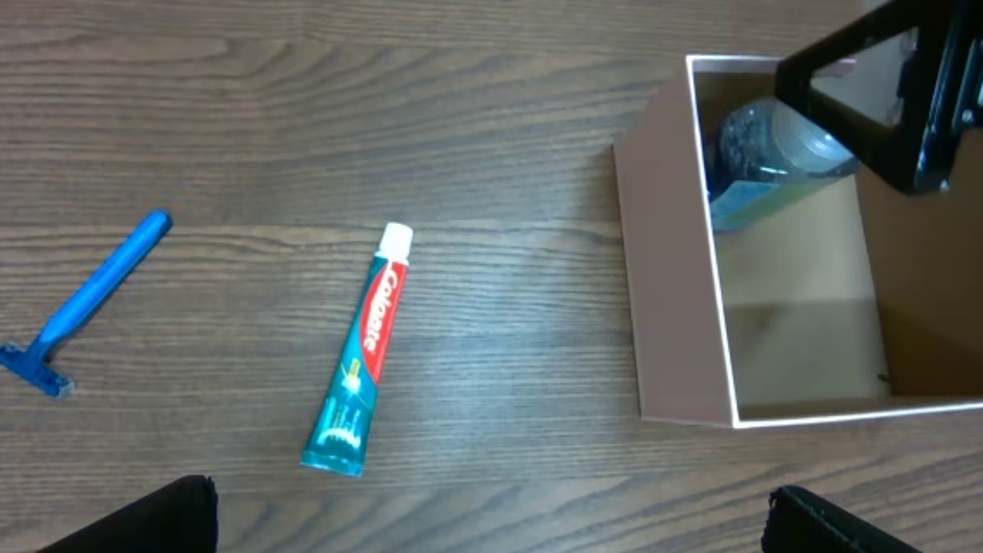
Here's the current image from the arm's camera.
Work out how the tool tip must move in its own frame to touch the bottle at x=775, y=158.
A) 138 mm to the left, 17 mm up, 207 mm forward
B) 138 mm to the right, 17 mm up, 207 mm forward
B)
What side-to-side motion aligns the claw with the blue razor at x=25, y=363?
A) 248 mm to the left
B) 248 mm to the right
A)
How far across, left or right, is the toothpaste tube at x=340, y=437 from the jaws?
A) 85 mm to the right
B) 85 mm to the left
B)
Compute the distance along the gripper's forward axis from the finger tips to the toothpaste tube at x=340, y=437.
A) 107 mm
B) 38 mm
C) 178 mm
D) 64 mm
C)
What is the remaining forward travel for the fingers to reach the blue razor at x=25, y=363?
A) 180 mm
B) 284 mm
A)
